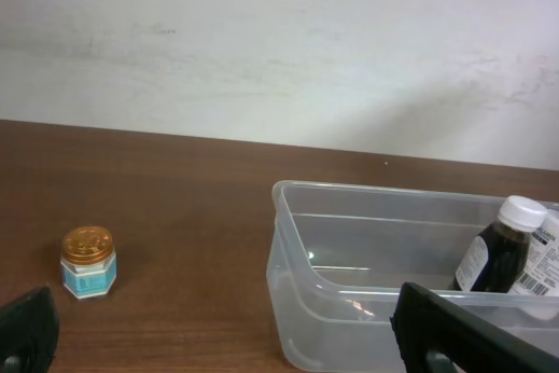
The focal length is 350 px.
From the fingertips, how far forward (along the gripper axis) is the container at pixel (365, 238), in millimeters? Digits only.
218

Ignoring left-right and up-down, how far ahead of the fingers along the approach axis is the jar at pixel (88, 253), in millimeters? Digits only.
151

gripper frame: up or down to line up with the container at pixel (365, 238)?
down

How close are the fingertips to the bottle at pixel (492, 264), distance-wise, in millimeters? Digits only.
331

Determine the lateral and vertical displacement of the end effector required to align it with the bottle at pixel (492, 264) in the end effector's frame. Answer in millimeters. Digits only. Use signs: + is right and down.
[241, 137]

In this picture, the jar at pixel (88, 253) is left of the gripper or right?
left

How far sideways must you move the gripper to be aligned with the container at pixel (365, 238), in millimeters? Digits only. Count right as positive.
137

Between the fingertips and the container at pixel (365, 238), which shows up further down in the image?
the fingertips

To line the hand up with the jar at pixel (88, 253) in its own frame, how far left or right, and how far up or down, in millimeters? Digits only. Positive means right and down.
[-111, 102]

